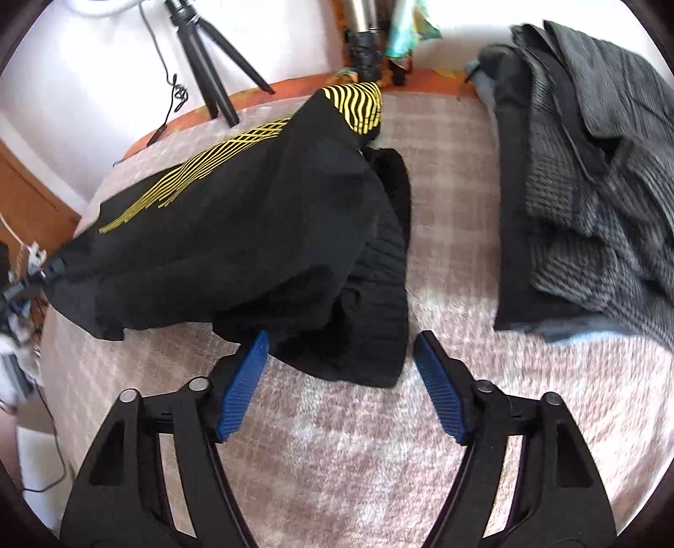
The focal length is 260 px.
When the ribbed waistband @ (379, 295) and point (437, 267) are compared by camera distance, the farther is point (437, 267).
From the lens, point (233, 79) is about 30.6 cm away.
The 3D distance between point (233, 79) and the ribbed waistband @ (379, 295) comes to 40.9 cm.
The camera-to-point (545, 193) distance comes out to 7.2 cm.
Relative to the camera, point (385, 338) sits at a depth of 10.7 cm.
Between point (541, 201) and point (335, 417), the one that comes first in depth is point (541, 201).
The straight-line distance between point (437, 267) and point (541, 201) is 6.5 cm.
